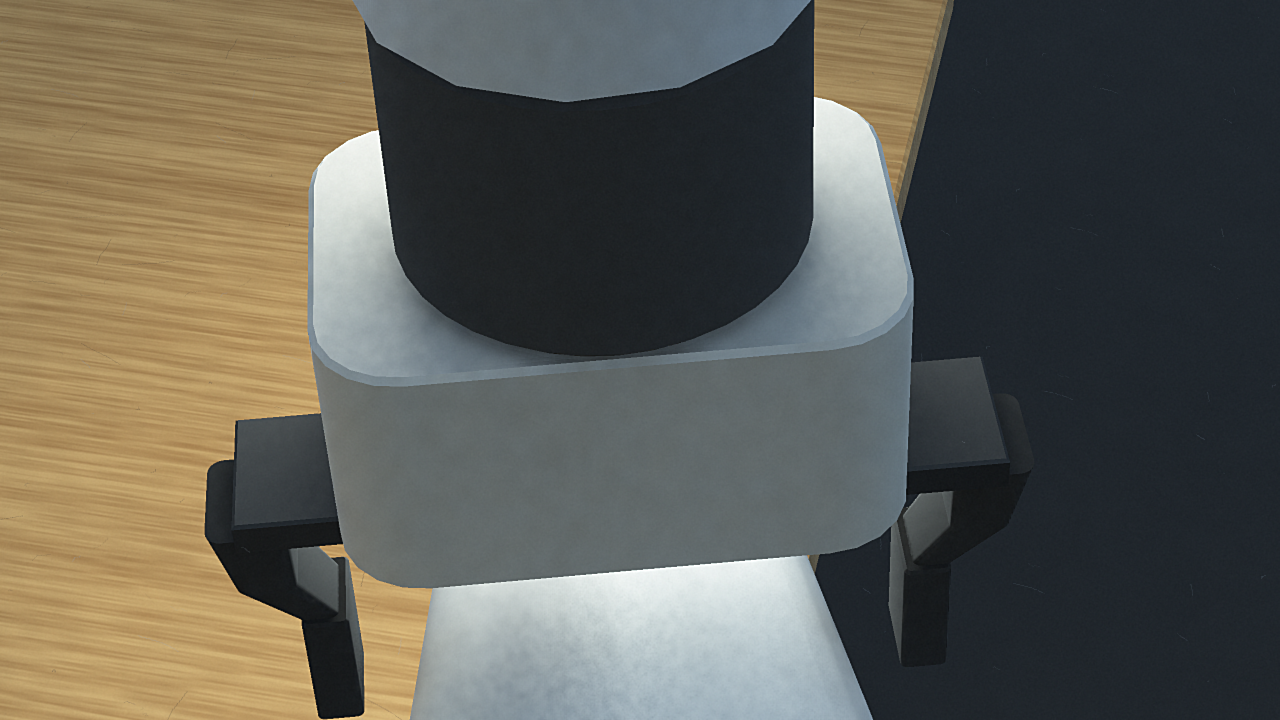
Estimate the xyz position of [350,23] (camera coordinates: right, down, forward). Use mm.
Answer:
(-136, -158, 1285)

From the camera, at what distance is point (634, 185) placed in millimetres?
346

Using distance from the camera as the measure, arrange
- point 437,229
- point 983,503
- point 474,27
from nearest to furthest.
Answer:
point 474,27 → point 437,229 → point 983,503

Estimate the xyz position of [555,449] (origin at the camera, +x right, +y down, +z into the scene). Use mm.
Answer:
(-12, 12, 378)

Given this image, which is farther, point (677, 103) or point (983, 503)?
point (983, 503)

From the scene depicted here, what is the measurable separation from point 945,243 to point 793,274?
2197mm

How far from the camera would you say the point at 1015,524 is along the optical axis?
2.25 meters

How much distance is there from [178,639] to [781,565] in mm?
547

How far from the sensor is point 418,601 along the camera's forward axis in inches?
38.48

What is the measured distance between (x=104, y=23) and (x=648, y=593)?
35.91 inches

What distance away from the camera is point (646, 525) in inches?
15.36

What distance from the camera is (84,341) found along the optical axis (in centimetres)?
109.4

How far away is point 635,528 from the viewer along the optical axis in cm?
39.0

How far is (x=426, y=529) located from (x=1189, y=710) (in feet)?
5.82

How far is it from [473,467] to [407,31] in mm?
69

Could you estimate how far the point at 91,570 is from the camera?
0.99 m

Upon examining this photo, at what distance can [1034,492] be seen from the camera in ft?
7.49

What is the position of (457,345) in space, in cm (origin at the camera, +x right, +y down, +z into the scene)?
(-2.5, -0.2, 37.2)

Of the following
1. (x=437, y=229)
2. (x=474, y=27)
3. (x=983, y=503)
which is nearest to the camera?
(x=474, y=27)

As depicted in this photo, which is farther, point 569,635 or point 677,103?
point 569,635

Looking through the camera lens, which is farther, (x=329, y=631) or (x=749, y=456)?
(x=329, y=631)

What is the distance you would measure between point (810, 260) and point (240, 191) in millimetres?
820

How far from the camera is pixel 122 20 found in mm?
1286
